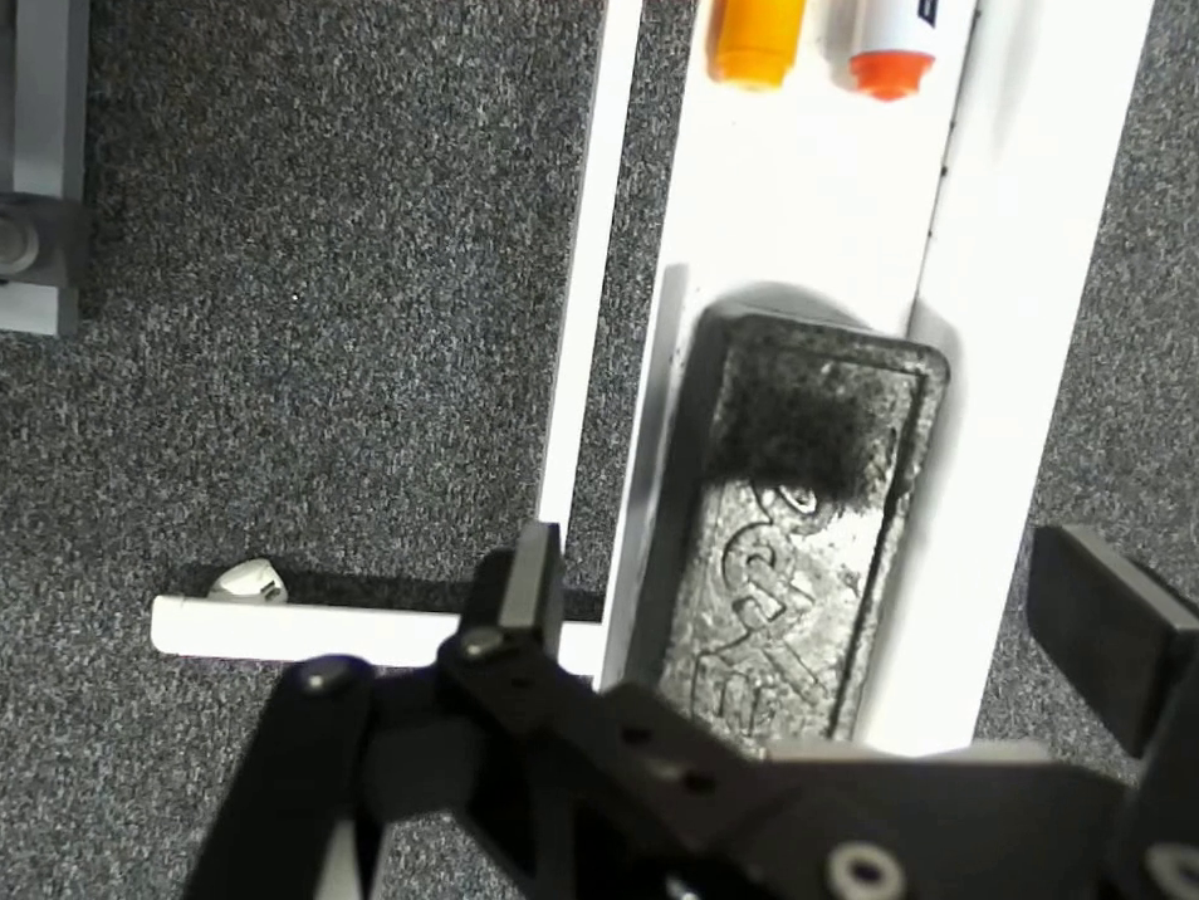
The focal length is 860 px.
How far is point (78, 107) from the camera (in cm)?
78.1
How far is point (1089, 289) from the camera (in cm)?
108.9
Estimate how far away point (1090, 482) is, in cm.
115.1
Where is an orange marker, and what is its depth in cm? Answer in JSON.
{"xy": [758, 42], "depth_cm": 17.7}
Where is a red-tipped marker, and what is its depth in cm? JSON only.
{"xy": [895, 47], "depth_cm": 17.8}
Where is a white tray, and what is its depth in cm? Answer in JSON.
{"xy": [811, 210], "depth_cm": 19.6}
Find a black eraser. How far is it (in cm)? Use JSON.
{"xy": [796, 531], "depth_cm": 18.5}
